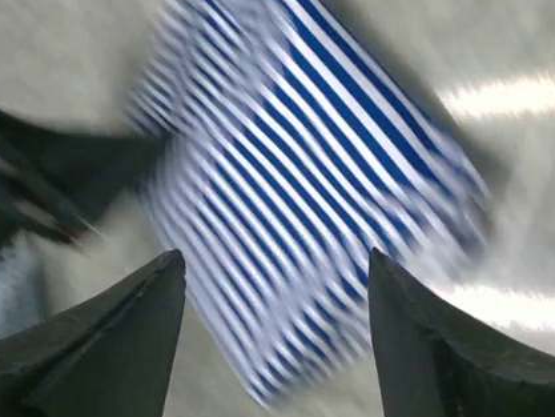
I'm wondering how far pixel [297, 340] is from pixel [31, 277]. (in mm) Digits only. 375
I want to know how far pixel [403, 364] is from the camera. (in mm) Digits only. 99
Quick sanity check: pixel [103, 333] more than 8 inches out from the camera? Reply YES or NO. NO.
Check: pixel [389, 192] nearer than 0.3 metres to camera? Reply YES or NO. YES.
